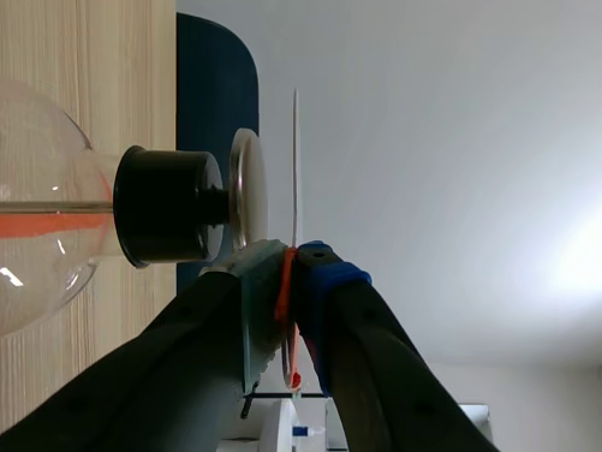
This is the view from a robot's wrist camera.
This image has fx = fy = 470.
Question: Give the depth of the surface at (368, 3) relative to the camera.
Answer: Looks like 99.2 centimeters.

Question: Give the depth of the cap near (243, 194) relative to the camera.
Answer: Looks like 15.0 centimeters.

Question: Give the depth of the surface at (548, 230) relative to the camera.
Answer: Looks like 154.1 centimeters.

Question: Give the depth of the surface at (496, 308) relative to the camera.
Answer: Looks like 199.3 centimeters.

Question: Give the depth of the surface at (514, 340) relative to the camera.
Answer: Looks like 223.8 centimeters.

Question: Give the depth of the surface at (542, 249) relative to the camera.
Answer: Looks like 163.2 centimeters.

